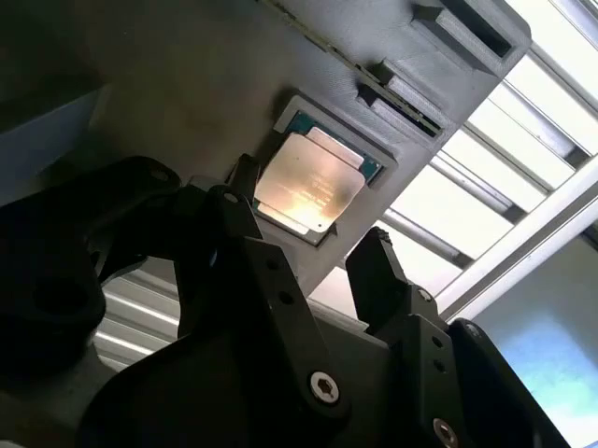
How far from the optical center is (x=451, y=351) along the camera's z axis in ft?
0.304

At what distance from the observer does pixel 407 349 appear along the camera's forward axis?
0.089 m

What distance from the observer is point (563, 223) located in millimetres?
210

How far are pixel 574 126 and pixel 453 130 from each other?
65 millimetres

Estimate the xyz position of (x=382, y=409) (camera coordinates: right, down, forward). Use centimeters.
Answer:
(1.7, 3.7, 7.4)

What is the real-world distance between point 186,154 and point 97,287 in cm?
12.2

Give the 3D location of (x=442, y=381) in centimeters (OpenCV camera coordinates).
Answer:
(3.1, 3.4, 8.0)

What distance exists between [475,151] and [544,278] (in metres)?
0.151

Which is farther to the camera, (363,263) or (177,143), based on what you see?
(177,143)

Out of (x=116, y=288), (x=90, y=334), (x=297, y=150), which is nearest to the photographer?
(x=90, y=334)

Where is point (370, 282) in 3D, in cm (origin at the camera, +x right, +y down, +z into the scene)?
(2.7, 2.2, 13.6)

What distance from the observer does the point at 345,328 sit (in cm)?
9.0

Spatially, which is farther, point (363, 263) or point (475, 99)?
point (475, 99)

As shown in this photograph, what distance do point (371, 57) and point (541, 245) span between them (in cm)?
15.4

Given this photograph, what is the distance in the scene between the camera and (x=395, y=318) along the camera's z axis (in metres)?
0.107

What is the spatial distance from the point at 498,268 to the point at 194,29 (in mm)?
213

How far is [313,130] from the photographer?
15.9 cm

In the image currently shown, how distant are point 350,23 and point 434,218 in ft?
0.372

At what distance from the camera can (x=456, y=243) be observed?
218 millimetres

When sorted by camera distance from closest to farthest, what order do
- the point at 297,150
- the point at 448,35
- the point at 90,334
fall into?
the point at 90,334 → the point at 448,35 → the point at 297,150

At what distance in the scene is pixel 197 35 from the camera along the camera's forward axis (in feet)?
0.491

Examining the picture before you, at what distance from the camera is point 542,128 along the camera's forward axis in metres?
0.182

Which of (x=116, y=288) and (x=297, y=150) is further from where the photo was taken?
(x=116, y=288)
